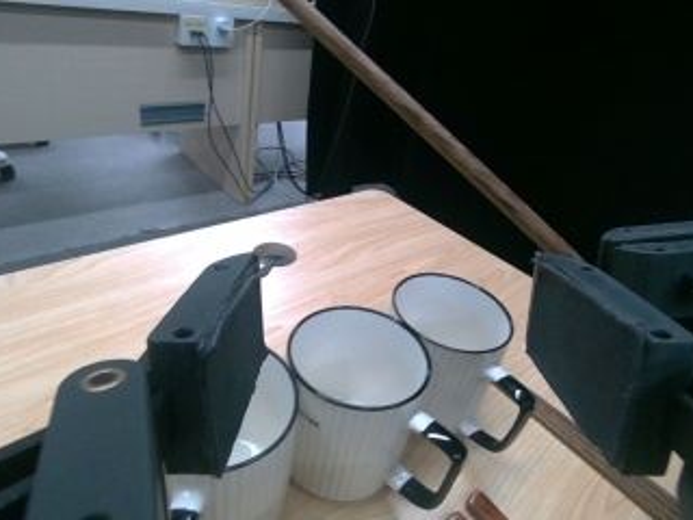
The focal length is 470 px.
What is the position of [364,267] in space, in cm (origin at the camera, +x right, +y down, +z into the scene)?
(2.1, 0.9, 53.9)

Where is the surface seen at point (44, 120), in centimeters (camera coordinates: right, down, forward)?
(-84.2, -39.0, 130.2)

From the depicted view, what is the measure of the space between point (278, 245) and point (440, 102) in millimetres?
1132

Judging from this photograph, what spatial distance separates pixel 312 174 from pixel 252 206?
0.31 metres

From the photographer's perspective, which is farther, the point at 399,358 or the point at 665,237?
the point at 399,358

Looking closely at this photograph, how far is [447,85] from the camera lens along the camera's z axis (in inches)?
57.46

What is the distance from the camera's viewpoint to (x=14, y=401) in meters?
0.32

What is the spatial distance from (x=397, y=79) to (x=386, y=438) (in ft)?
4.76

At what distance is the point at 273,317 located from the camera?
440 mm

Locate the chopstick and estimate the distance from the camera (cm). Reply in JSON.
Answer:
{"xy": [429, 131], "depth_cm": 13.0}

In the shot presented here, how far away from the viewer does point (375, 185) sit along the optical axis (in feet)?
5.86

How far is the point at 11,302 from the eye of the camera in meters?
0.40

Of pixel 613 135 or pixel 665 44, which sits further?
pixel 613 135

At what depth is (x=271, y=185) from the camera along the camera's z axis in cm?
201.3

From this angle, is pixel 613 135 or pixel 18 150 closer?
pixel 613 135

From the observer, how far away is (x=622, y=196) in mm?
1101

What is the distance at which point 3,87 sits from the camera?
1205 millimetres

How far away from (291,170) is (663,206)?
1.38 metres
